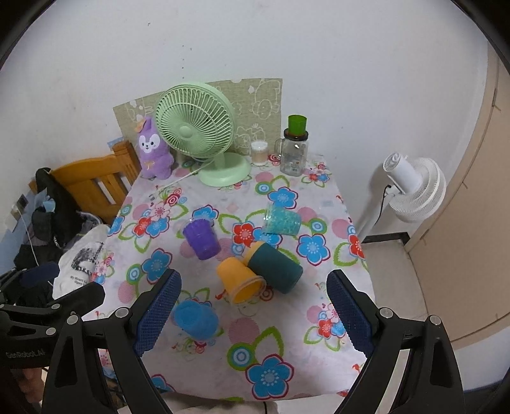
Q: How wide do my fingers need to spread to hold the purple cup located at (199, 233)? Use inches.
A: 2.4 inches.
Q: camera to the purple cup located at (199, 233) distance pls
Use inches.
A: 16.1 inches.
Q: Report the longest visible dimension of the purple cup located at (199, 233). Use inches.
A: 3.7 inches.
